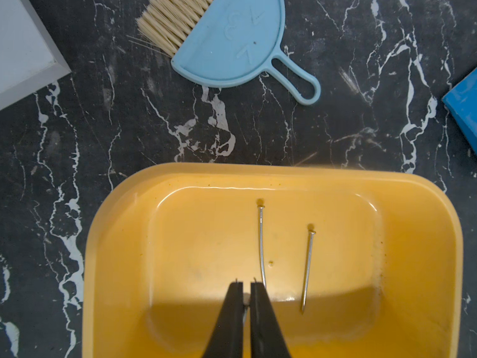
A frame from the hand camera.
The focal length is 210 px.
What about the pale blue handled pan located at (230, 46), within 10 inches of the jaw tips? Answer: Yes
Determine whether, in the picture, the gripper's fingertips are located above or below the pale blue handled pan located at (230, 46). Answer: Below
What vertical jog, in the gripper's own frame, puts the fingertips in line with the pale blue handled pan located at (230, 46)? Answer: 3.8 inches up
